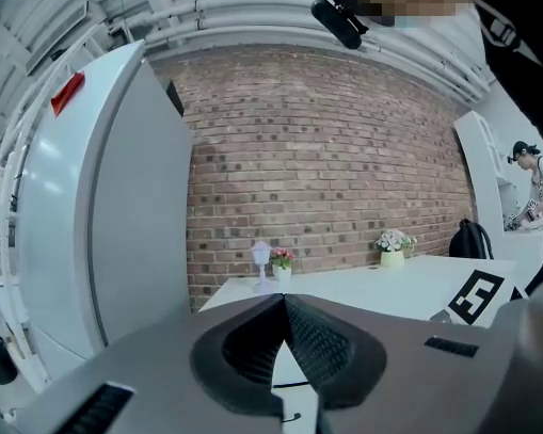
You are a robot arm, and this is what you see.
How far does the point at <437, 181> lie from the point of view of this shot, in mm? about 893 mm
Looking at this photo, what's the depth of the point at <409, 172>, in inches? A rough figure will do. about 35 in
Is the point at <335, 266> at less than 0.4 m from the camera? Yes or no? no
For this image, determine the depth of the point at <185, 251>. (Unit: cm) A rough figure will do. about 73 cm
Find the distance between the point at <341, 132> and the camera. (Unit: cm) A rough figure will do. about 90 cm
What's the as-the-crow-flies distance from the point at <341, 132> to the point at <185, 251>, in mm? about 1116 mm
